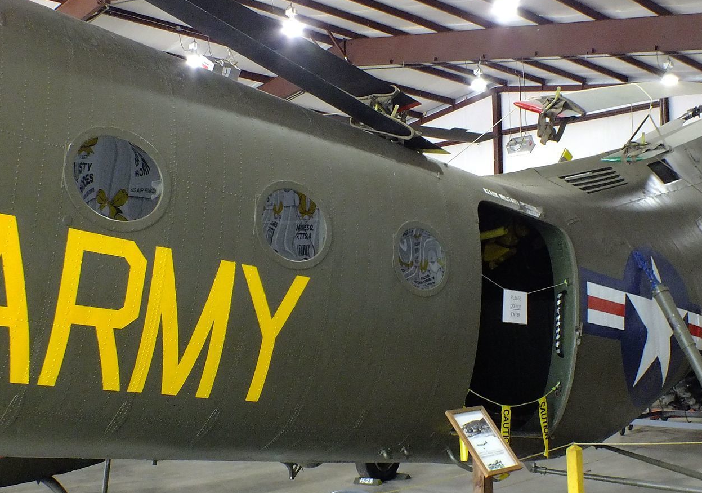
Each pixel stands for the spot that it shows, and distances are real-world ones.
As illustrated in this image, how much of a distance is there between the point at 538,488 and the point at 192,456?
6339mm

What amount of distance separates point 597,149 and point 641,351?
2334 cm

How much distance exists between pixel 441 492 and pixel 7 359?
23.0 feet

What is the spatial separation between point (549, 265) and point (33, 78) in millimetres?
5186

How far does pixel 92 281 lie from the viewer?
349cm

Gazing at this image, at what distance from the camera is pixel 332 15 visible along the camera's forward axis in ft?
61.3

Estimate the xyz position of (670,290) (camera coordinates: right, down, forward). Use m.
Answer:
(3.26, 0.45, 7.99)

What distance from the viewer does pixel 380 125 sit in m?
5.33

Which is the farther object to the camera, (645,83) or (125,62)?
(645,83)

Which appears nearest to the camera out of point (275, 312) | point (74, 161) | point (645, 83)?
point (74, 161)

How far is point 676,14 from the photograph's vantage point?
16.2 meters

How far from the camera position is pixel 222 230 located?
4.00m

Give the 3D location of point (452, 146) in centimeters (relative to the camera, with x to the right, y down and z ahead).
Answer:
(383, -377, 2986)

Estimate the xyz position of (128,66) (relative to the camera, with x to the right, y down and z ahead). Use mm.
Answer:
(-1081, -876, 3906)

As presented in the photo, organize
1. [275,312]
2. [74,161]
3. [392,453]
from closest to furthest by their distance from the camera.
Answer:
[74,161], [275,312], [392,453]

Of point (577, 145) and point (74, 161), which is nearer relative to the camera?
point (74, 161)

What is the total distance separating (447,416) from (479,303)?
0.78m

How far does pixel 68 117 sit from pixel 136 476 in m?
8.52

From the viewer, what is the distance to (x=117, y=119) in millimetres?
3720

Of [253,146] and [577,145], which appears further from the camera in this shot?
[577,145]

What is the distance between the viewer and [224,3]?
4638mm

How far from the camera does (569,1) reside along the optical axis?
16188 millimetres

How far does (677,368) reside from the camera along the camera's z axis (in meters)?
8.07
